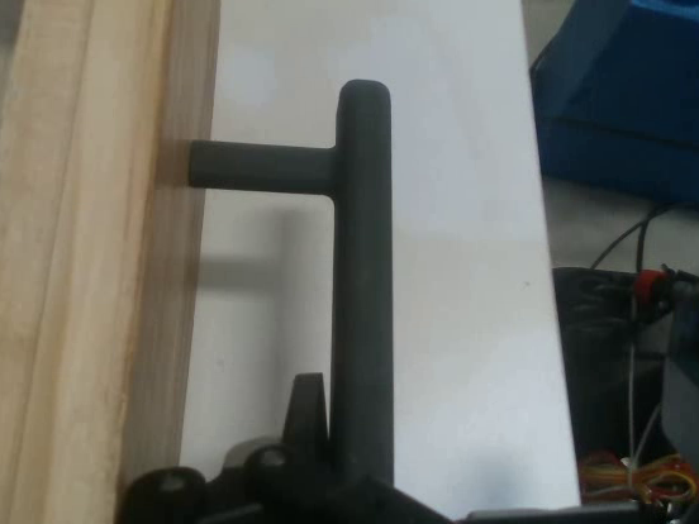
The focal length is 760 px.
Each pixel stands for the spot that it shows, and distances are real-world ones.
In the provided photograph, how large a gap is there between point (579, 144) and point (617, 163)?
0.202 feet

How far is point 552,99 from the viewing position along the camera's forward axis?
2.948ft

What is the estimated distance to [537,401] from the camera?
0.895 ft

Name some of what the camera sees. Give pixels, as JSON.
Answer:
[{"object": "handle bar", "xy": [362, 286]}, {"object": "black linkage", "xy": [266, 503]}]

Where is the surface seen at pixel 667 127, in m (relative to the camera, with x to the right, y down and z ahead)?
(0.354, -0.150, 0.856)

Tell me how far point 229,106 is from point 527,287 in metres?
0.134

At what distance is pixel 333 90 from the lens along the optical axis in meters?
0.308

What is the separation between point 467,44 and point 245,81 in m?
0.096

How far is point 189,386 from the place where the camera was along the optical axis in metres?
0.256

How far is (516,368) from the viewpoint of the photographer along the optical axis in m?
0.276

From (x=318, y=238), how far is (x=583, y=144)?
71.0 centimetres

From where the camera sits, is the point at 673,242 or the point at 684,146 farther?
the point at 673,242

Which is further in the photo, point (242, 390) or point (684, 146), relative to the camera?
point (684, 146)

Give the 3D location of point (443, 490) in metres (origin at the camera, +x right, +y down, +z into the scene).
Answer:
(0.032, 0.077, 0.258)

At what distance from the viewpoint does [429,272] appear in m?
0.285

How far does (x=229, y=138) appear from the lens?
0.962 feet

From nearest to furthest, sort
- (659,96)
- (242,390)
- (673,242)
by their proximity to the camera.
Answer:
(242,390) → (659,96) → (673,242)

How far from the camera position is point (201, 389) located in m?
0.257
